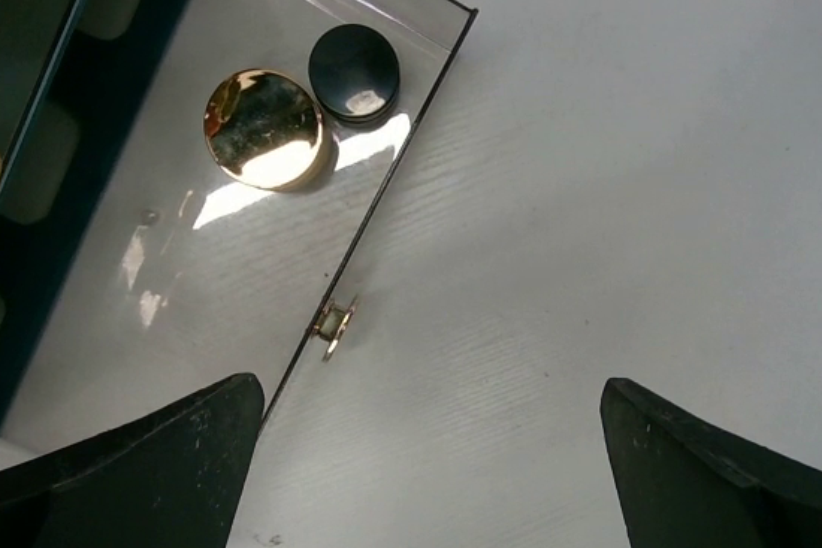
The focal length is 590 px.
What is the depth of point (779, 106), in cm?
33.6
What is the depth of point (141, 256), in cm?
32.8
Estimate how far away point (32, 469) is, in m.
0.084
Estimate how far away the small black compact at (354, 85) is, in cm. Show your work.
Actual span ≈ 4.7 cm
Opposite edges: (354, 24), (354, 123)
Apparent span = 123 − 24 = 99 px
Distance from the camera = focal length × actual span ÷ apparent span = 590 × 4.7 ÷ 99 = 28.0 cm
